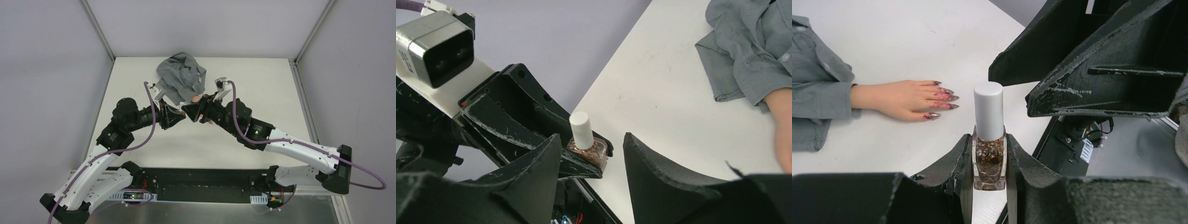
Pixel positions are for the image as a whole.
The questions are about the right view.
**how wide the white cap located at (988, 109) is? In cm, please.**
1.5 cm

**real length of the white cap located at (988, 109)? In cm, please.**
3.3 cm

**Which lies at the greater depth: the white cap located at (988, 109) or the grey sleeve located at (817, 88)?**
the grey sleeve

